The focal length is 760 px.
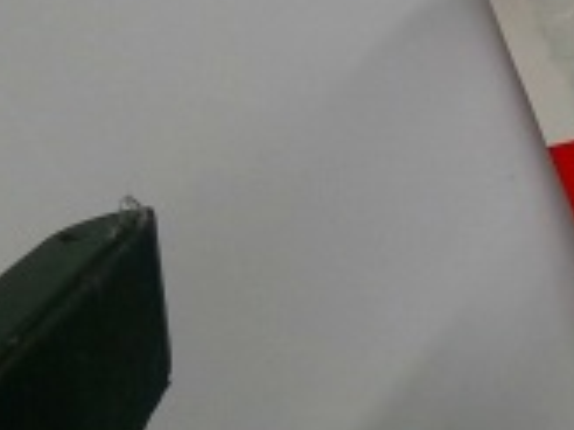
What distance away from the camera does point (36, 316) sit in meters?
0.074

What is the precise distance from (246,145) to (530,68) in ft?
0.244

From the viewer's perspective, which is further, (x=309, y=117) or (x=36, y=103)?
(x=36, y=103)

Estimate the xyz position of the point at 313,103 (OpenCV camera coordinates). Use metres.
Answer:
(0.007, -0.029, 0.197)

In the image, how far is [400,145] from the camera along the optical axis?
0.183m

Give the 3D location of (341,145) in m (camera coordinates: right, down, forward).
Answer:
(0.014, -0.017, 0.188)

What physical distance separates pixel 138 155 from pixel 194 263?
3.8 cm

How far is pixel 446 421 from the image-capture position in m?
0.145

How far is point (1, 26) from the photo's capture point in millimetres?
242

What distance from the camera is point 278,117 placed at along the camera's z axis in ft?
0.647

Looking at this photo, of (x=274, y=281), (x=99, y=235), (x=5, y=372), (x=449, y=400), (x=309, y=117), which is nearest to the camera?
(x=5, y=372)

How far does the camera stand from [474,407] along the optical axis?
0.144 metres

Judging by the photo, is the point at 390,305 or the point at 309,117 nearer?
the point at 390,305

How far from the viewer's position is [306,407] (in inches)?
6.04

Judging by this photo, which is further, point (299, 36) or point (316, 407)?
point (299, 36)

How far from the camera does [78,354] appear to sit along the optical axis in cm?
7.9

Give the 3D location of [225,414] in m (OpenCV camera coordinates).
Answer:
(-0.012, 0.040, 0.157)

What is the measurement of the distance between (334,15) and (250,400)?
11.1 centimetres

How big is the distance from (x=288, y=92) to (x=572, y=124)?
73mm

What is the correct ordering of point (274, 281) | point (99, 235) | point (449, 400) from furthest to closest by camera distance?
point (274, 281)
point (449, 400)
point (99, 235)

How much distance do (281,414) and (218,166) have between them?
67 millimetres

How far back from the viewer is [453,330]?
15.4cm
